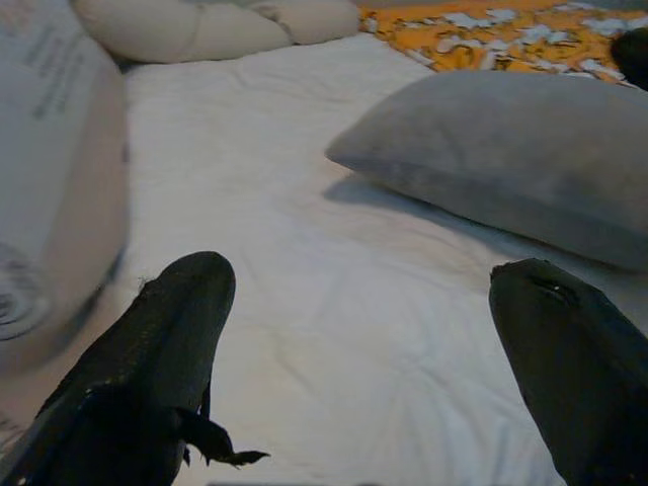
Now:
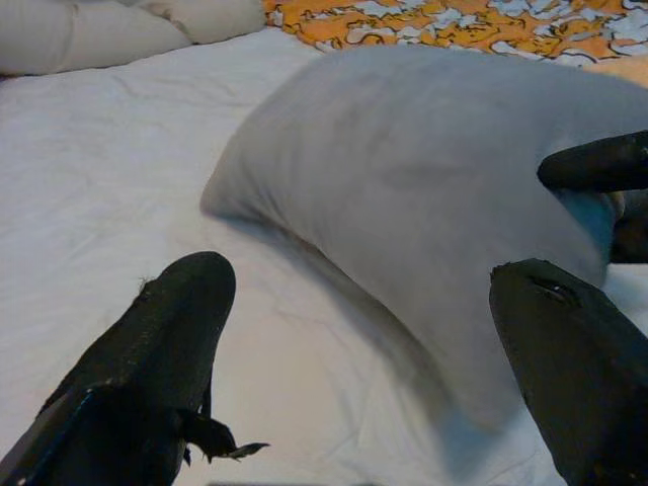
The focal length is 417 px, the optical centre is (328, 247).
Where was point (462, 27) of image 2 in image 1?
[551, 43]
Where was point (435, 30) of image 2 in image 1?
[523, 45]
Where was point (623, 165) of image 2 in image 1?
out of view
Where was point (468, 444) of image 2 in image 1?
hidden
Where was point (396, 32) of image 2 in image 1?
[485, 45]
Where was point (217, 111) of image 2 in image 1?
[318, 104]
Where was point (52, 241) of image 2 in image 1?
[193, 193]
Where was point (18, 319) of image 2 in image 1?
[175, 245]
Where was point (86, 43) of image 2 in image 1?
[208, 38]
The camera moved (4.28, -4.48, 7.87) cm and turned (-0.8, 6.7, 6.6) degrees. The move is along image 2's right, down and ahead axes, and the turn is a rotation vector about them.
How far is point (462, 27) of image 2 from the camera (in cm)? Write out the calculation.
In image 1: (551, 43)
Lens distortion: small
Corrected for the turn = (551, 43) rotated by (0.8, -6.7, -6.6) degrees = (470, 26)
Parallax in x = 470 − 462 = 8 px, too small to triangulate
Depth by eye ≈ 95.1 cm
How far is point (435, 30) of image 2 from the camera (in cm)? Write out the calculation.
In image 1: (523, 45)
Lens distortion: small
Corrected for the turn = (523, 45) rotated by (0.8, -6.7, -6.6) degrees = (444, 29)
Parallax in x = 444 − 435 = 9 px, too small to triangulate
Depth by eye ≈ 93.7 cm
